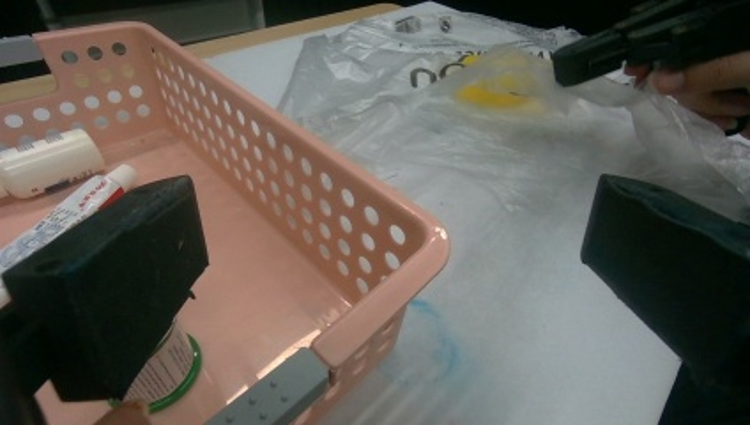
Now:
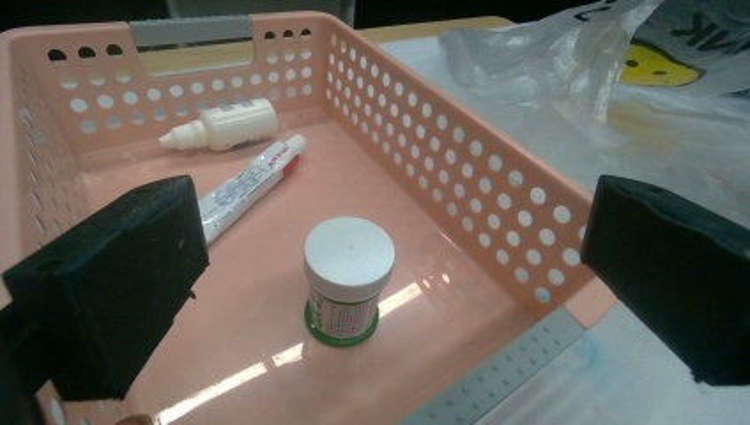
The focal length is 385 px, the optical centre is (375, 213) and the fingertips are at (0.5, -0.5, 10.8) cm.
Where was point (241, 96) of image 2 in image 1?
[53, 129]
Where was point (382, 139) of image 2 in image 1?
[231, 162]
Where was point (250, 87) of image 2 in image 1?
[63, 118]
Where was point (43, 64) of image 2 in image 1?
out of view
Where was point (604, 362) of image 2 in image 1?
[463, 364]
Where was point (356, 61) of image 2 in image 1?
[184, 77]
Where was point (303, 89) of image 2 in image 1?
[138, 111]
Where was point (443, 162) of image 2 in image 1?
[285, 185]
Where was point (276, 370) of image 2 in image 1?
out of view
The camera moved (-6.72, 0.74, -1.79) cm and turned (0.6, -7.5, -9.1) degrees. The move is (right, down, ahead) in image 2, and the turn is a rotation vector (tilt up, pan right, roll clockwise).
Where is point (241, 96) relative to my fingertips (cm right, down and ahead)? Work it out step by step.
In image 1: (53, 129)
Lens distortion: small
Without the rotation = (53, 129) rotated by (-0.6, 7.5, 9.1) degrees = (146, 99)
Disparity in x = 146 - 241 = -95 px
Pixels from centre = 146 - 375 = -229 px
Depth = (focal length · move right - pixels from centre · move ahead) / disparity = (385 · (-6.72) - (-229) · (-1.79)) / (-95) = (-2587.2 - 409.91) / (-95) = -2997.11 / (-95) = 31.5 cm
Right of the camera = (x - centre x) · depth / focal length = (241 - 375) · 31.5 / 385 = -11.0 cm
Down from the camera = (y - centre y) · depth / focal length = (96 - 213) · 31.5 / 385 = -9.6 cm
Offset = (right, down, depth) - fingertips = (-11.0, -9.6, 31.5) - (0.5, -0.5, 10.8) = (-11.5, -9.1, 20.7) cm
Between the fingers? no
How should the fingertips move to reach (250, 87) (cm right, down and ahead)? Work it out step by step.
In image 1: (63, 118)
Lens distortion: small
Without the rotation = (63, 118) rotated by (-0.6, 7.5, 9.1) degrees = (156, 90)
Disparity in x = 156 - 250 = -94 px
Pixels from centre = 156 - 375 = -219 px
Depth = (focal length · move right - pixels from centre · move ahead) / disparity = (385 · (-6.72) - (-219) · (-1.79)) / (-94) = (-2587.2 - 392.01) / (-94) = -2979.21 / (-94) = 31.7 cm
Right of the camera = (x - centre x) · depth / focal length = (250 - 375) · 31.7 / 385 = -10.3 cm
Down from the camera = (y - centre y) · depth / focal length = (87 - 213) · 31.7 / 385 = -10.4 cm
Offset = (right, down, depth) - fingertips = (-10.3, -10.4, 31.7) - (0.5, -0.5, 10.8) = (-10.8, -9.9, 20.9) cm
Between the fingers? no
